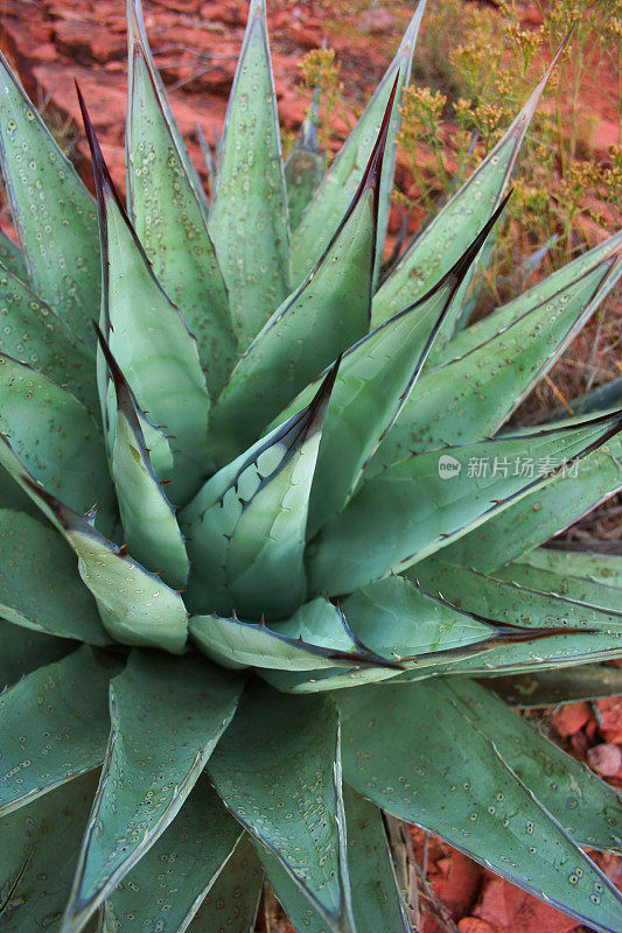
what depth is the blue-green agave leaf at column 148, row 337 at I'd say 647 mm.
